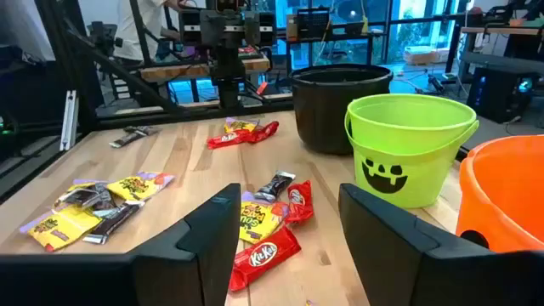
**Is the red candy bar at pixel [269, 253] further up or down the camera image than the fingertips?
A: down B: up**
A

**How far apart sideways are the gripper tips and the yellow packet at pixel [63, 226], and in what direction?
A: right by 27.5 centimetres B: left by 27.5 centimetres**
B

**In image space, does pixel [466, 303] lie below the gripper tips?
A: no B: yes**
B

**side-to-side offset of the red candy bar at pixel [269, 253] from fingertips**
left by 1.3 centimetres

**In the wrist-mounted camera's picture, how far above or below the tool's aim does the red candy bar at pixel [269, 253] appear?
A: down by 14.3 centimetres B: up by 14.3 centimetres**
A

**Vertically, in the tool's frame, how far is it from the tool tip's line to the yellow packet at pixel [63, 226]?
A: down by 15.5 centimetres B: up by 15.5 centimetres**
A

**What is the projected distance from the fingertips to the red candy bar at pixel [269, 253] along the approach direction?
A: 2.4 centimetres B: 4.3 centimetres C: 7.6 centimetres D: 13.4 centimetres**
D

